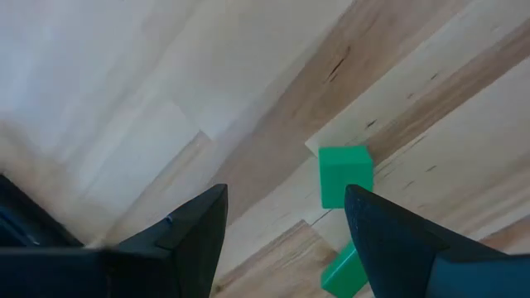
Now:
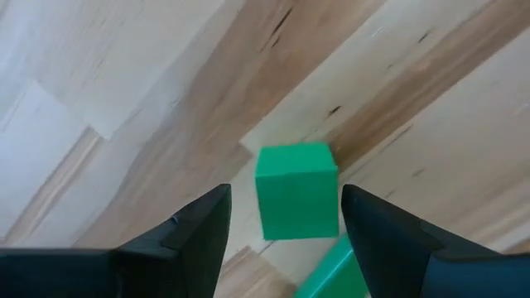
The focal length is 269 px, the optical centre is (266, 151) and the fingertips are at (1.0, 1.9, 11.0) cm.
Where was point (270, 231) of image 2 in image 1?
[327, 202]
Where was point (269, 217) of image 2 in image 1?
[326, 193]
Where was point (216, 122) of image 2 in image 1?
[289, 129]
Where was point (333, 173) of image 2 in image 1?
[370, 165]
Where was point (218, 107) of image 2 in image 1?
[291, 120]
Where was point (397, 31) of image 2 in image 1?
[416, 72]
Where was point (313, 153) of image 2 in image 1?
[355, 152]
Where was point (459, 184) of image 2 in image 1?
[464, 177]
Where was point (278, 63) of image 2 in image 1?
[333, 92]
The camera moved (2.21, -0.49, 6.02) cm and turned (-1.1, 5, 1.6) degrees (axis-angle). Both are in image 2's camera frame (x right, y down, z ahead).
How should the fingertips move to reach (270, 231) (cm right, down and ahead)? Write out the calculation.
Same point in image 1: (327, 202)
Lens distortion: small
With the camera's turn undone = (327, 202) rotated by (1.1, -5, -1.6) degrees = (304, 195)
Shift in y = 195 - 231 = -36 px
Pixels from centre = 195 - 151 = 44 px
Depth = (focal length * move down - pixels from centre * move ahead) / shift = (269 * (-0.49) - 44 * 6.02) / (-36) = (-131.81 - 264.88) / (-36) = -396.69 / (-36) = 11.0 cm
Right of the camera = (x - centre x) * depth / focal length = (270 - 266) * 11.0 / 269 = 0.2 cm
Down from the camera = (y - centre y) * depth / focal length = (231 - 151) * 11.0 / 269 = 3.3 cm
Offset = (right, down, depth) - fingertips = (0.2, 3.3, 11.0) - (1.0, 1.9, 11.0) = (-0.8, 1.4, 0.0) cm
Would closing now pinch that exact spot? maybe
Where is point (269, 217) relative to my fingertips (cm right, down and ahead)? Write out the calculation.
Same point in image 1: (326, 193)
Lens distortion: small
With the camera's turn undone = (326, 193) rotated by (1.1, -5, -1.6) degrees = (303, 186)
Shift in x = 303 - 269 = 34 px
Pixels from centre = 303 - 266 = 37 px
Depth = (focal length * move right - pixels from centre * move ahead) / shift = (269 * 2.21 - 37 * 6.02) / 34 = (594.49 - 222.74) / 34 = 371.75 / 34 = 10.9 cm
Right of the camera = (x - centre x) * depth / focal length = (269 - 266) * 10.9 / 269 = 0.1 cm
Down from the camera = (y - centre y) * depth / focal length = (217 - 151) * 10.9 / 269 = 2.7 cm
Offset = (right, down, depth) - fingertips = (0.1, 2.7, 10.9) - (1.0, 1.9, 11.0) = (-0.9, 0.8, -0.1) cm
Would closing now pinch that exact spot? yes
